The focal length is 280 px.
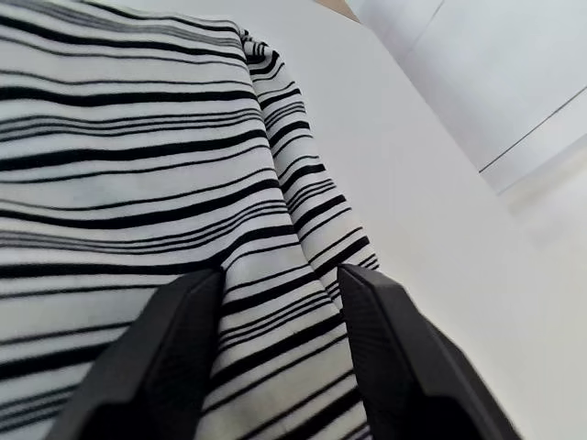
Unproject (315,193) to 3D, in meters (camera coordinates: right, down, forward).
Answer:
(0.012, -0.023, 0.139)

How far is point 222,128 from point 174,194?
0.041 metres

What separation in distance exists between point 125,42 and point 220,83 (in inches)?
1.60

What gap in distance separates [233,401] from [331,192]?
100mm

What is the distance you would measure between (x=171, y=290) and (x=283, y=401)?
1.89 inches

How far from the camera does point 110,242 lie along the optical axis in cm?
9.1

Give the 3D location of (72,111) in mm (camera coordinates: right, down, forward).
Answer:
(-78, -46, 99)

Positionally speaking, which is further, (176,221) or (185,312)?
(176,221)

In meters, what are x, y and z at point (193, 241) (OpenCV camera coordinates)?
(-0.036, 0.001, 0.102)

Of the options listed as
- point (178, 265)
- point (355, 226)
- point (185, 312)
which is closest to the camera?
point (185, 312)

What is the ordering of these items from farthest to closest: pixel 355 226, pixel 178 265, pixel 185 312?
pixel 355 226, pixel 178 265, pixel 185 312

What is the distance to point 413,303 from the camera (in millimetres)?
69

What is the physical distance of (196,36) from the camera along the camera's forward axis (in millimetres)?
137

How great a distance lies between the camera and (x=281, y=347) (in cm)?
9.2

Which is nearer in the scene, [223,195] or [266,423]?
[266,423]

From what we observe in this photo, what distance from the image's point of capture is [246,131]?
12.9cm

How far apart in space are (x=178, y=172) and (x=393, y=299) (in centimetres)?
9.1

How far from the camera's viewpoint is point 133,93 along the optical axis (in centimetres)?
11.2

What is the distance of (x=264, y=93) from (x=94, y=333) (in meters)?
0.150

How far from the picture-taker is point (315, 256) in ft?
0.407

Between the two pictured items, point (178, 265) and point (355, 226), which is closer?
point (178, 265)

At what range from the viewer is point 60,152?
0.300ft

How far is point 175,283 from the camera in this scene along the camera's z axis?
0.076 meters
